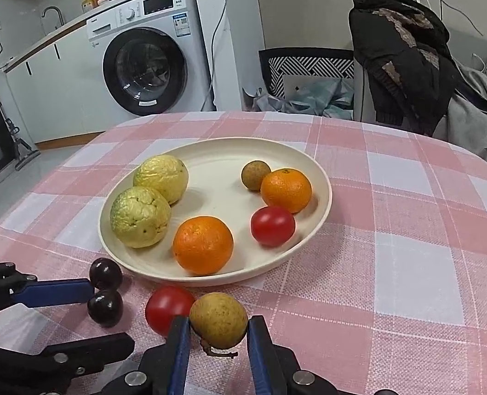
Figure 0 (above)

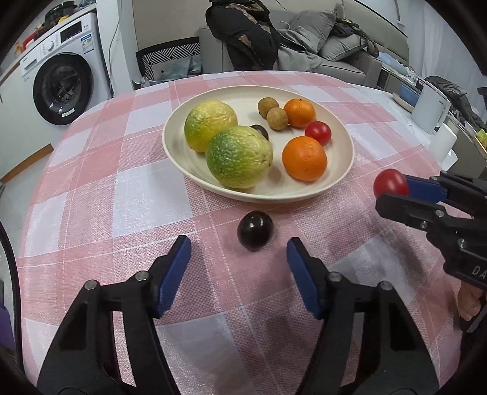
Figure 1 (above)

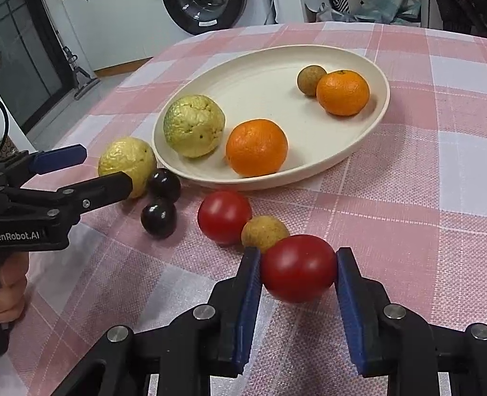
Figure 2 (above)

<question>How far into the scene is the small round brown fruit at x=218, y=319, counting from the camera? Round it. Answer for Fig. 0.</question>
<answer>The depth is 0.1 m.</answer>
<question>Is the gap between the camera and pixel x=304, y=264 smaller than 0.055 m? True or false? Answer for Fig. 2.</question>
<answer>False.</answer>
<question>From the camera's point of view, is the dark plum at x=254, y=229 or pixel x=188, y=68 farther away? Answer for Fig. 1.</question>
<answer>The farther one is pixel x=188, y=68.</answer>
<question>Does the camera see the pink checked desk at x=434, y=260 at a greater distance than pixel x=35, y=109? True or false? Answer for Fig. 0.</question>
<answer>False.</answer>
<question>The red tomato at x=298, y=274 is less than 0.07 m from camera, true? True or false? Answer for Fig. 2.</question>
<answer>False.</answer>
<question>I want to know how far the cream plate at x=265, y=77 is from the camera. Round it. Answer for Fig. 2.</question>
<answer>Around 0.3 m.</answer>
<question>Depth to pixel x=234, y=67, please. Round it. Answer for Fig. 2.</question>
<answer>I'd estimate 0.3 m.</answer>
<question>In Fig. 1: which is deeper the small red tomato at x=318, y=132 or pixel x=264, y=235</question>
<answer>It's the small red tomato at x=318, y=132.</answer>
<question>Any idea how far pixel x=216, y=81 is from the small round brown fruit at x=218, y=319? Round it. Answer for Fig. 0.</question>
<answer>Close to 1.3 m.</answer>
